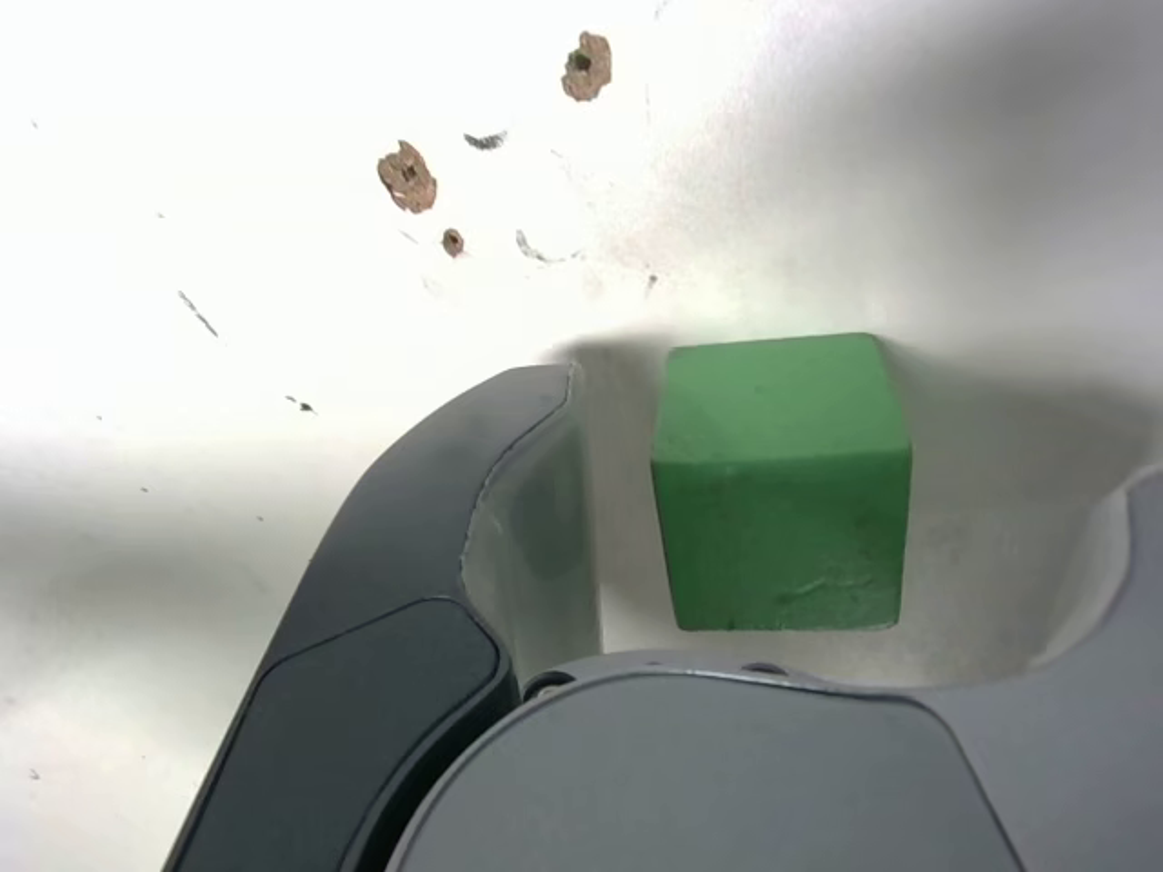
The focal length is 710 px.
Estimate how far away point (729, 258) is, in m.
0.13
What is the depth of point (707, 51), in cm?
11.5
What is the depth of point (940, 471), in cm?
15.2
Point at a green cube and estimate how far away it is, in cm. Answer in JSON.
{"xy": [782, 484], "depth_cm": 11.0}
